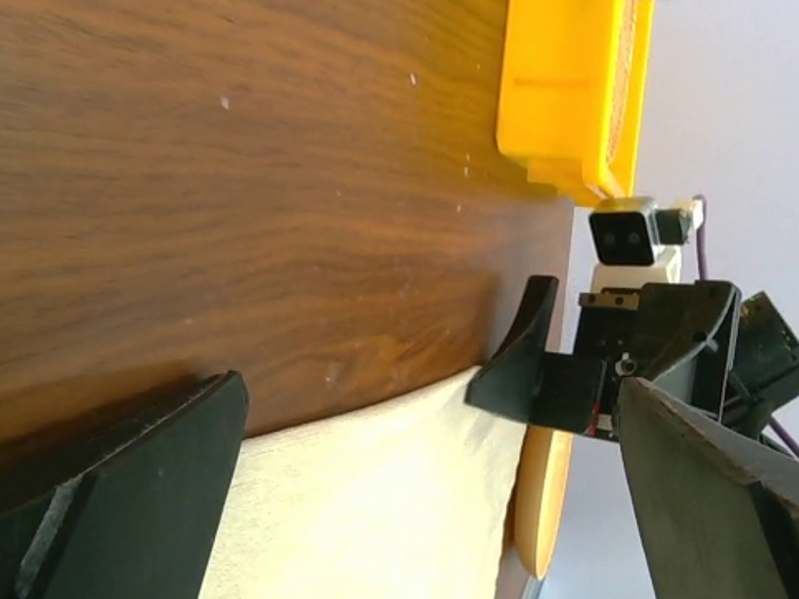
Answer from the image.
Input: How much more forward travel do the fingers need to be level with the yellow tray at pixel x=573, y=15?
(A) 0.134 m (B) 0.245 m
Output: (B)
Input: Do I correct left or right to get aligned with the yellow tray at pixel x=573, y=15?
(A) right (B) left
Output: (A)
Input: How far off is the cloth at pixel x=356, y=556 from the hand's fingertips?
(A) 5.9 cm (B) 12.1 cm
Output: (B)
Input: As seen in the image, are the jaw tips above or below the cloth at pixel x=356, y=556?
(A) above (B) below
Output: (A)
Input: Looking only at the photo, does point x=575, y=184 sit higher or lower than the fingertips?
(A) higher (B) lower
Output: (A)
